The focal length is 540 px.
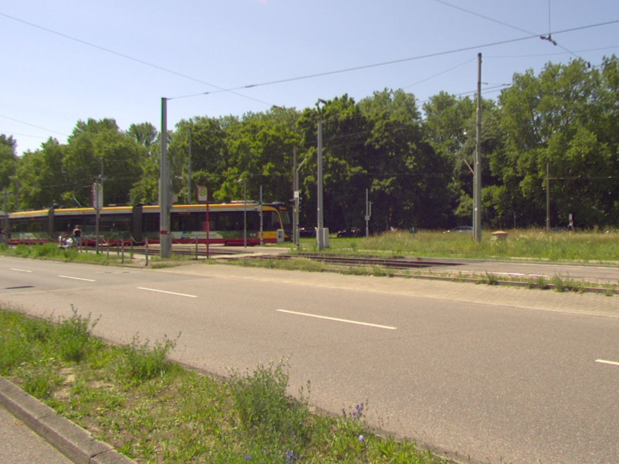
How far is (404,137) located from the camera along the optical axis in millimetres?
59578

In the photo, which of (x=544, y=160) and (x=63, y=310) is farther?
(x=544, y=160)

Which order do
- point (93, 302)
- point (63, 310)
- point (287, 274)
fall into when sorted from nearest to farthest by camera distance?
point (63, 310) → point (93, 302) → point (287, 274)

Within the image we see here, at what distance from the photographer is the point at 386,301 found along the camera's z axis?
457 inches

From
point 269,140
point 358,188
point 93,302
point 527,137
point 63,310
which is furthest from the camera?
point 527,137

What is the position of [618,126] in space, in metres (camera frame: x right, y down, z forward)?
(40.90, -13.52, 67.61)

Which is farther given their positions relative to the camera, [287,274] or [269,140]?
[269,140]

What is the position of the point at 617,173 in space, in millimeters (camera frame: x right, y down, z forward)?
(39023, -7167, 64656)

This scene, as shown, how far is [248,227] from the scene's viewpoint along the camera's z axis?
4327 cm

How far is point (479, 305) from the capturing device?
431 inches

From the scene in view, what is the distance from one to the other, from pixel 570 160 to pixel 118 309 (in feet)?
208

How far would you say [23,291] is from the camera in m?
14.9

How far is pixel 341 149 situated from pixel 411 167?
823 cm

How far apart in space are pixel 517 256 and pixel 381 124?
3756cm

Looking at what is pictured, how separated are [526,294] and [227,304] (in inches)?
260

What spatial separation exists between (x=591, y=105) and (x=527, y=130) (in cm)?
1084

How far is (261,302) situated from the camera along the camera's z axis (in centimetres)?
1188

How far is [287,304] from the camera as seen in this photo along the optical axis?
11380 mm

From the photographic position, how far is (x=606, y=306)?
982 centimetres

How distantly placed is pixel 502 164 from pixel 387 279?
6379 cm

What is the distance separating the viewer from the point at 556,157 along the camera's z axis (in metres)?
65.7

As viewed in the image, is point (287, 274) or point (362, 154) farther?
point (362, 154)

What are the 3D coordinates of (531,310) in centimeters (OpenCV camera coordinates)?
(423, 146, 998)
